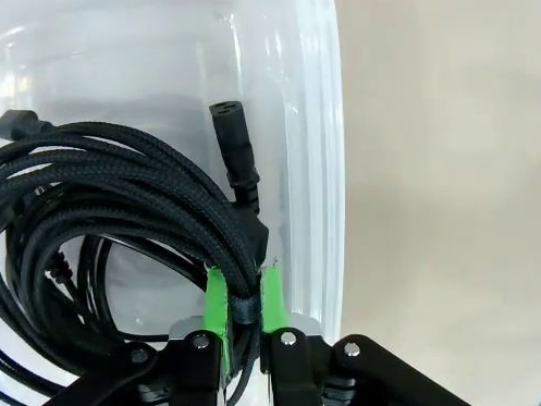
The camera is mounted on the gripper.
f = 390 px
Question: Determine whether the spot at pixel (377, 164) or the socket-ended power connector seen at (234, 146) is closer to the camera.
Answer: the socket-ended power connector seen at (234, 146)

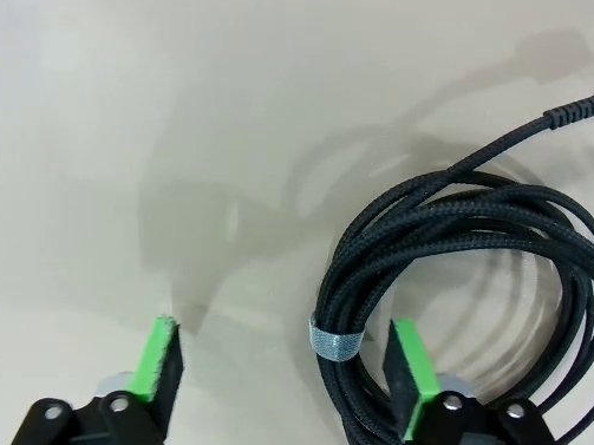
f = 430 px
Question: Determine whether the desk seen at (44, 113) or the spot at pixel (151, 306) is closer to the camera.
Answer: the desk seen at (44, 113)

